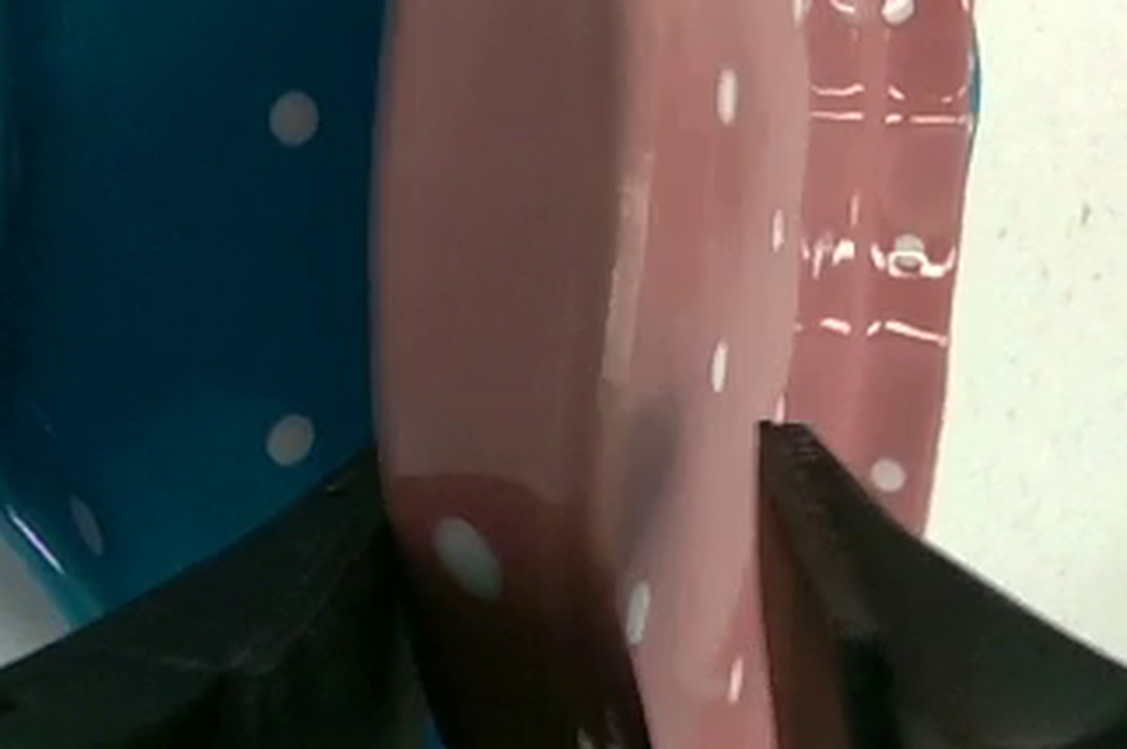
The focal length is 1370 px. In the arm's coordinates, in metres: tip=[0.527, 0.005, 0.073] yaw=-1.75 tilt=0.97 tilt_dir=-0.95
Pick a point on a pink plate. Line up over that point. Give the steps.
Pink plate: pixel (568, 148)
Going straight down, the gripper lands at: (323, 350)
Error right in the picture ≈ -0.026 m, after correcting for the viewing angle (in raw pixels, the point is right of the landing spot)
Error up in the picture ≈ 0.039 m
Picture right, in the arm's axes = (cos(yaw), sin(yaw)) = (cos(-1.75), sin(-1.75)) = (-0.178, -0.984)
Picture up, in the arm's axes = (-sin(yaw), cos(yaw)) = (0.984, -0.178)
Move = error right · picture right + error up · picture up = -0.026 · (-0.178, -0.984) + 0.039 · (0.984, -0.178) = (0.043, 0.019) m
Goal = tip + move = (0.527, 0.005) + (0.043, 0.019) = (0.570, 0.024) m
Length of the move = √(0.043² + 0.019²) = 0.047 m
Already lined up (within 0.02 m)? 0.047 ≥ 0.02, so no
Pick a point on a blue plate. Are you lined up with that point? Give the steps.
Blue plate: pixel (148, 376)
Going straight down, the gripper lands at: (323, 350)
Error right in the picture ≈ -0.025 m
Error up in the picture ≈ 0.003 m
Picture right, in the arm's axes = (cos(yaw), sin(yaw)) = (cos(-1.75), sin(-1.75)) = (-0.178, -0.984)
Picture up, in the arm's axes = (-sin(yaw), cos(yaw)) = (0.984, -0.178)
Move = error right · picture right + error up · picture up = -0.025 · (-0.178, -0.984) + 0.003 · (0.984, -0.178) = (0.007, 0.024) m
Goal = tip + move = (0.527, 0.005) + (0.007, 0.024) = (0.534, 0.029) m
Length of the move = √(0.007² + 0.024²) = 0.025 m
Lined up (within 0.02 m)? 0.025 ≥ 0.02, so no
